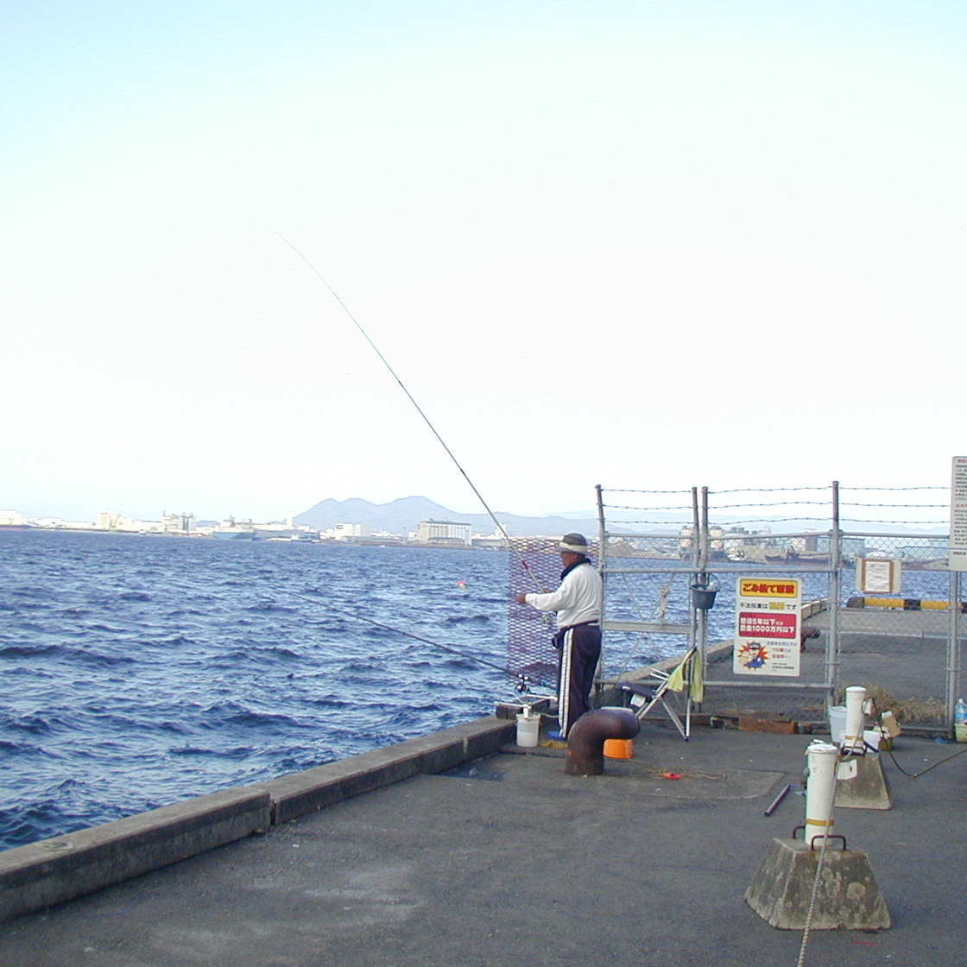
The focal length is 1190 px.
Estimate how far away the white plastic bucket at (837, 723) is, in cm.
960.9
